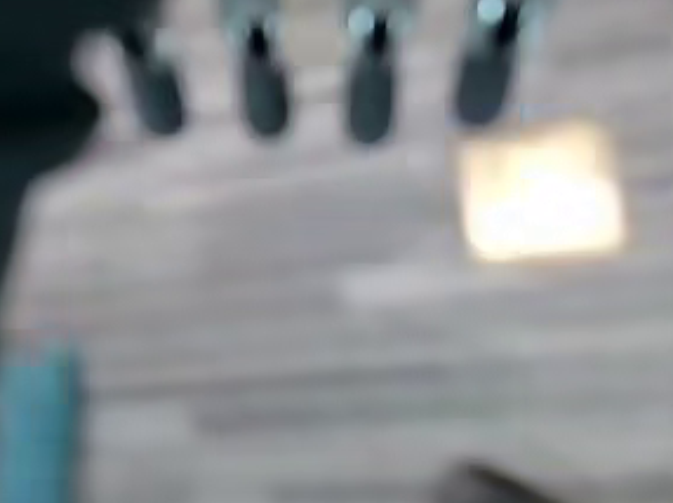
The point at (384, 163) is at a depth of 24.1 in.
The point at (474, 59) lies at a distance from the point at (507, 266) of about 17.7 in.
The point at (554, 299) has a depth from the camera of 21.8 in.
